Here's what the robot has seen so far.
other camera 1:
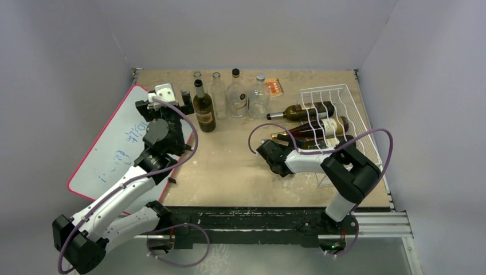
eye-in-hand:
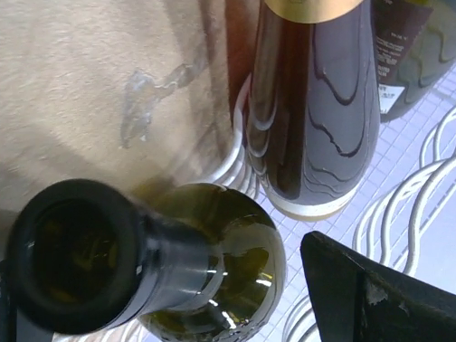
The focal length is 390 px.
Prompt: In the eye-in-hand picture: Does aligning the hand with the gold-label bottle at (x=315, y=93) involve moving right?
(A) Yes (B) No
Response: A

